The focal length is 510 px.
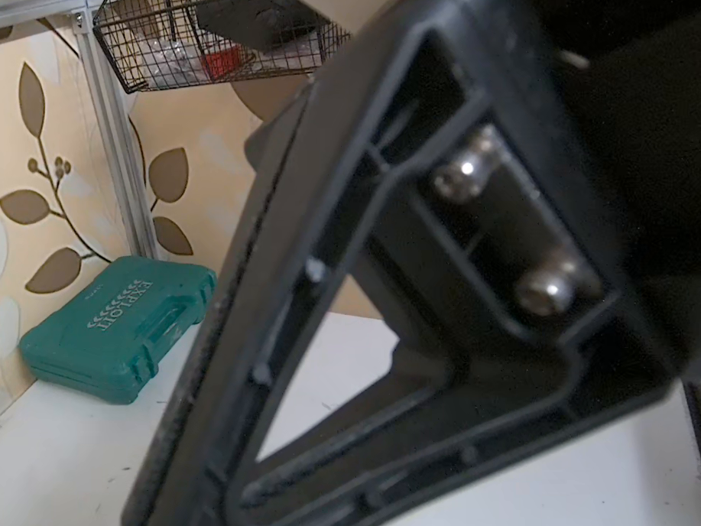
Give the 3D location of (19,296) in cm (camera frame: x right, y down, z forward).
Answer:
(-43.7, 3.8, 59.1)

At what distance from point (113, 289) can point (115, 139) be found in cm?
22.3

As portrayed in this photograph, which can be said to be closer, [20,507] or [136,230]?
[20,507]

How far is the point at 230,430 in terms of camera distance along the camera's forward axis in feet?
0.245

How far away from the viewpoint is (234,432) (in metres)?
0.075

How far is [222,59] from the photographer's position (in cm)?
55.2

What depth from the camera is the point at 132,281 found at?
27.56 inches

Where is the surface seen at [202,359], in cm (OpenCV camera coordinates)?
(-2.5, 1.5, 8.1)

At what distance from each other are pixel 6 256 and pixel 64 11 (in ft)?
1.032

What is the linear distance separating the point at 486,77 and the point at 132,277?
2.354 feet

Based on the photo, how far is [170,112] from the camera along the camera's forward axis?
2.412ft

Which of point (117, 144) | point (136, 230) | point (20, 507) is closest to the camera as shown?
point (20, 507)

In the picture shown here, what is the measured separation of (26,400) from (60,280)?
6.92 inches

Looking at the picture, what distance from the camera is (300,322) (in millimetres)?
80

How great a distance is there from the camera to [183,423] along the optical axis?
7.7 cm

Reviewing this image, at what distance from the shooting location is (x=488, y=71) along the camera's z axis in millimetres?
81

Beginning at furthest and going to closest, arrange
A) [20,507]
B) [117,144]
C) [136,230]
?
[136,230], [117,144], [20,507]

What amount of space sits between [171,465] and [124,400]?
0.553 m

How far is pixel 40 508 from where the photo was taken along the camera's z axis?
17.07 inches

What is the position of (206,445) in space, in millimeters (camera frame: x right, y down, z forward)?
(-21, 26, 73)

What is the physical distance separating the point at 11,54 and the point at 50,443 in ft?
1.485
